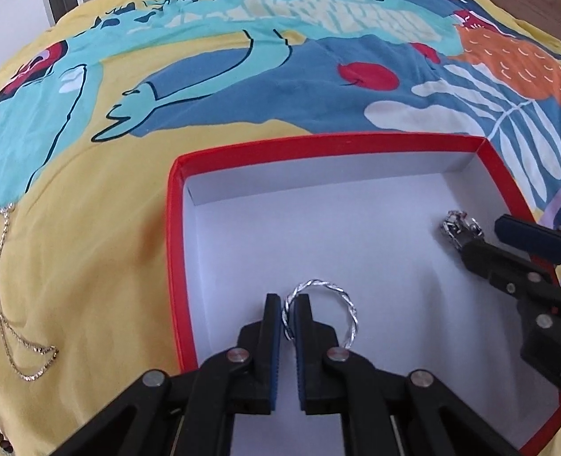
camera-to-point 175,276 distance (centimeters):
9.8
camera-to-point 290,207 distance (centimeters):
15.2
camera-to-point 62,241 distance (centimeters):
13.7
camera-to-point 364,409 distance (centimeters):
5.2
camera-to-point 499,239 distance (centimeters):
13.5
camera-to-point 482,45 distance (centimeters):
29.2
point 150,73 distance from lens (centimeters):
22.3
